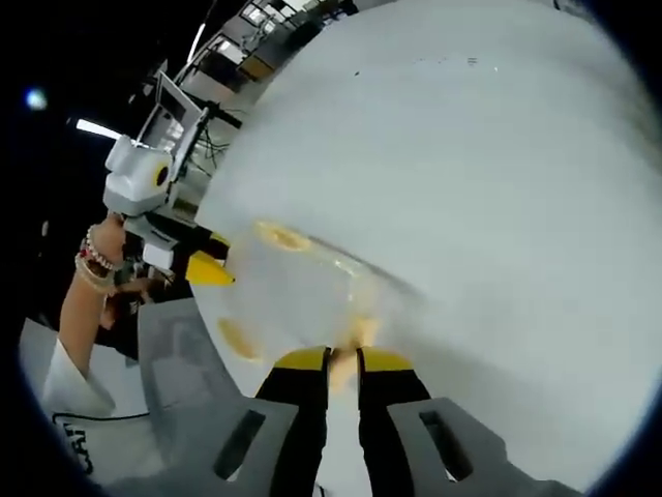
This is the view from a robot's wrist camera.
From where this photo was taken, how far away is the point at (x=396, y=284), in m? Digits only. 0.185
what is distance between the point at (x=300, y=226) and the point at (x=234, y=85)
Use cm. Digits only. 525.6
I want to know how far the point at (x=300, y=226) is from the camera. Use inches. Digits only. 10.9
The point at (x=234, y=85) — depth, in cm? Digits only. 335.5
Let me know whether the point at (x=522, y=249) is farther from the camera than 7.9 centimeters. yes
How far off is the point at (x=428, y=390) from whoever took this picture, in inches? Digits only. 5.6
